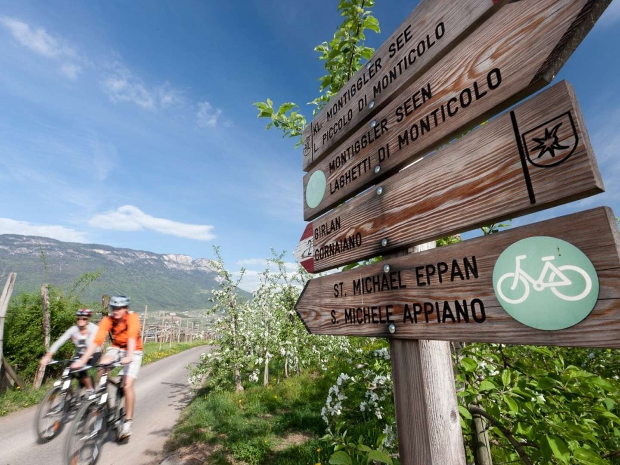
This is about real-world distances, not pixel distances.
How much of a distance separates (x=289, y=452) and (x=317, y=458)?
0.67 m

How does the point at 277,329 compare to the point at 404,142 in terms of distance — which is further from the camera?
the point at 277,329

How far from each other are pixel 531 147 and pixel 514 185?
0.15 metres

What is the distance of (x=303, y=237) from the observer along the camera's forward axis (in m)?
2.58

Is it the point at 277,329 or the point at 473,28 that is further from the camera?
the point at 277,329

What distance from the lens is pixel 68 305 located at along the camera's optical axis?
40.2 feet

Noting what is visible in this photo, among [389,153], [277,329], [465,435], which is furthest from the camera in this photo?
[277,329]

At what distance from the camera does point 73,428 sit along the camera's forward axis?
410cm

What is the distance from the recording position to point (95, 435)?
14.7 ft

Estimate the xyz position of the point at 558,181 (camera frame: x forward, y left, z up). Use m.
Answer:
(0.97, -0.85, 0.18)

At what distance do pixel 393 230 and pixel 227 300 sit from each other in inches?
386

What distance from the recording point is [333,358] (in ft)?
32.6

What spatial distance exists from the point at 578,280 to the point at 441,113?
0.96 metres

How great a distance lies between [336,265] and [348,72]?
2162mm

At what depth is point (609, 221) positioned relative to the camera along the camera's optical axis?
0.86 m

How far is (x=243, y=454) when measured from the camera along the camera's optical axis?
495cm

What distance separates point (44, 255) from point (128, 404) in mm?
12155

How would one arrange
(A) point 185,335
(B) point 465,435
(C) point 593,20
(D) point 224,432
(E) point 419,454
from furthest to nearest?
(A) point 185,335 > (D) point 224,432 > (B) point 465,435 > (E) point 419,454 > (C) point 593,20

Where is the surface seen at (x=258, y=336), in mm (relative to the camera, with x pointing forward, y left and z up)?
(10359, 1886, -3796)

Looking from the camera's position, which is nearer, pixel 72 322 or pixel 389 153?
pixel 389 153

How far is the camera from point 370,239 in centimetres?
177

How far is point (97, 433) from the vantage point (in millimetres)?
4508

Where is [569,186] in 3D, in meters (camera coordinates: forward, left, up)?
(0.94, -0.86, 0.15)
